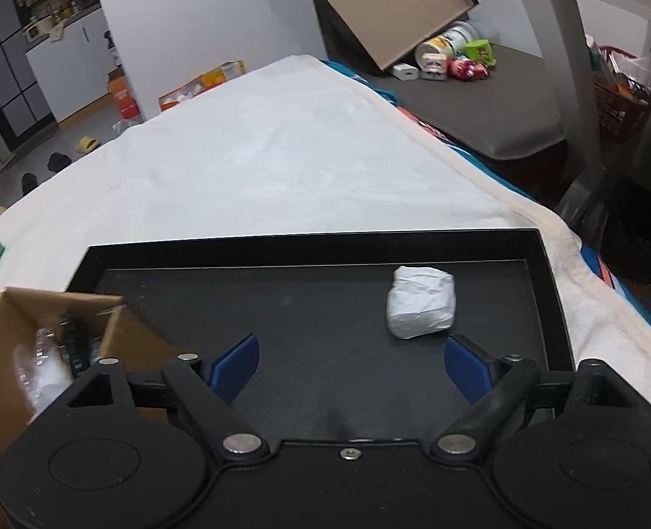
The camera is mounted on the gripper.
Input: Tell me if the point at (152, 183) is farther away than the point at (494, 286).
Output: Yep
Input: How much farther into the scene does the point at (79, 233) lie than the point at (599, 308)? Give it in cm. Tell me briefly.
Output: The point at (79, 233) is 21 cm farther back.
Input: Measure how far the point at (152, 183) and the point at (364, 261) are from each other. Give it in cm. Tell me briefly.
Output: Around 34 cm.
Input: Camera distance of the point at (452, 114)? Give it in cm. Tell me briefly.
Output: Roughly 47 cm from the viewpoint.
